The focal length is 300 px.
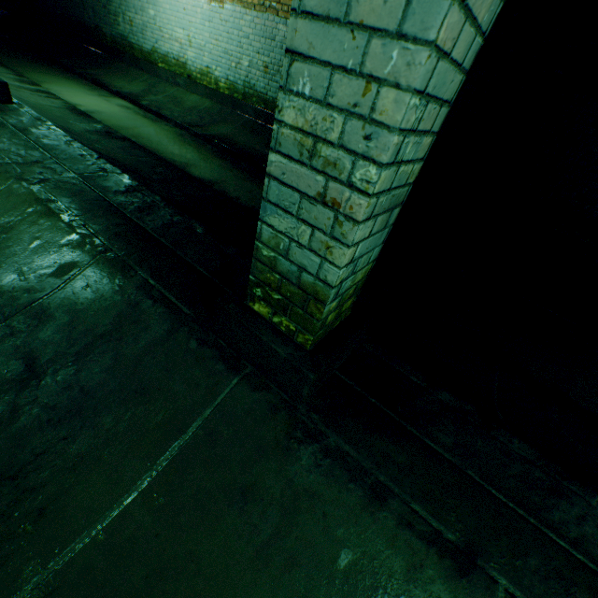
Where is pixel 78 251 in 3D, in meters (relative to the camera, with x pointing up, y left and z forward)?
(0.30, 1.42, 1.93)

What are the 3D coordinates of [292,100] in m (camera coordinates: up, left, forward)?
(0.64, 0.02, 0.96)

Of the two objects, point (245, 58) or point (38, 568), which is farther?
point (245, 58)

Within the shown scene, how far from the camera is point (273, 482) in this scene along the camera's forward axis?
4.04ft

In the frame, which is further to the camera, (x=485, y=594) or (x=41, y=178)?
(x=41, y=178)

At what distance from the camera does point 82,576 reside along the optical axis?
1044mm

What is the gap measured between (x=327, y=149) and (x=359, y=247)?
359 millimetres

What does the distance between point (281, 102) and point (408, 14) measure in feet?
1.39

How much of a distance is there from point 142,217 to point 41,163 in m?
1.20

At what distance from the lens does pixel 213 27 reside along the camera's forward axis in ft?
21.9

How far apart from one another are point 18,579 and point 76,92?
8.86 m

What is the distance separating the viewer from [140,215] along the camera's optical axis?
94.0 inches

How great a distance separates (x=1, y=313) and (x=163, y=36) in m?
9.19

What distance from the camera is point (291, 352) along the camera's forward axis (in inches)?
52.8

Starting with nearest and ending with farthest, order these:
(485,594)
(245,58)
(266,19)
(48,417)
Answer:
(485,594)
(48,417)
(266,19)
(245,58)

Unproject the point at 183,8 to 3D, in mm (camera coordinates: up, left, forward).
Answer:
(6743, 2682, 6949)

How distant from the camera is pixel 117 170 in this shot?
9.59 feet

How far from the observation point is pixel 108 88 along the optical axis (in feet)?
24.3

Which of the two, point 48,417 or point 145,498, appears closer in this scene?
point 145,498

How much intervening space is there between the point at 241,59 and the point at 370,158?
761cm

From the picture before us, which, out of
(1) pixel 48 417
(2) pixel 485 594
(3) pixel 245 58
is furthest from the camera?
(3) pixel 245 58

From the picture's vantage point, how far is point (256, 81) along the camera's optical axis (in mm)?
6562

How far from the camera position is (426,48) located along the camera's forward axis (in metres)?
0.71
